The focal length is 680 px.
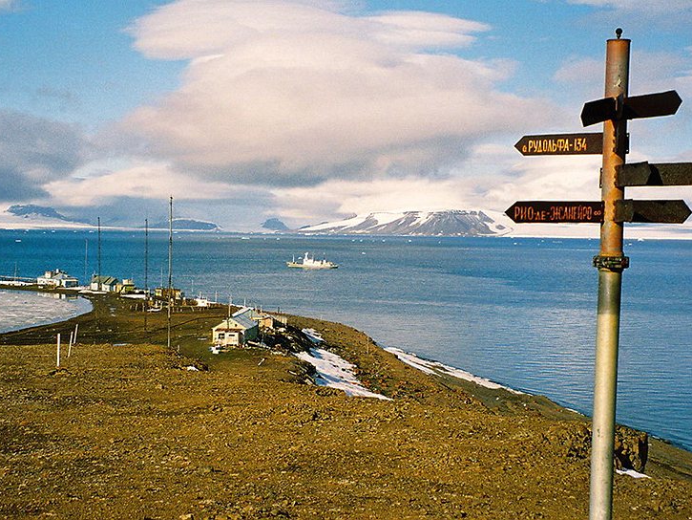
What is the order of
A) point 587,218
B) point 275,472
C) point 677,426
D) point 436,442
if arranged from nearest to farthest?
point 587,218 < point 275,472 < point 436,442 < point 677,426

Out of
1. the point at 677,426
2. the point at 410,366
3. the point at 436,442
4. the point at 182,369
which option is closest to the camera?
the point at 436,442

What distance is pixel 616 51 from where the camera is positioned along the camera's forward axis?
759cm

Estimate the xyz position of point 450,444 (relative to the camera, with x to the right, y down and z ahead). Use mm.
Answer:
(3085, 5446, 20167)

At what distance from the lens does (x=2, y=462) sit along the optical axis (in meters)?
17.3

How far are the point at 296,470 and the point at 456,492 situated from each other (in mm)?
4101

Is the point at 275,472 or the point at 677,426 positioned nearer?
the point at 275,472

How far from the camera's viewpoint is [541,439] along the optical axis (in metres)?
20.8

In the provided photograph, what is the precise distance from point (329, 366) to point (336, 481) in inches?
1269

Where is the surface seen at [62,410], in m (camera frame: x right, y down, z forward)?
(-9.57, 5.08, 23.31)

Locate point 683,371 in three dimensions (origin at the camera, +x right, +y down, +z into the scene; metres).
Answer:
(29.53, 9.72, 59.02)

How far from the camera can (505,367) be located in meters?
61.5

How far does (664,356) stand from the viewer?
216 ft

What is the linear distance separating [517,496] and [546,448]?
451 centimetres

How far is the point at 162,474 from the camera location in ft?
54.8

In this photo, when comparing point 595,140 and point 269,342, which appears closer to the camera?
point 595,140

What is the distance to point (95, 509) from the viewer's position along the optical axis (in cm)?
1417

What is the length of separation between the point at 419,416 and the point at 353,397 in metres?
5.21

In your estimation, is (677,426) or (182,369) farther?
(677,426)

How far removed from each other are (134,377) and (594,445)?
25.4 m

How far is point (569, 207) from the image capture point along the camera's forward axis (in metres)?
7.90

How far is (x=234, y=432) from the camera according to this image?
20850 millimetres

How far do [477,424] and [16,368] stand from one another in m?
21.3
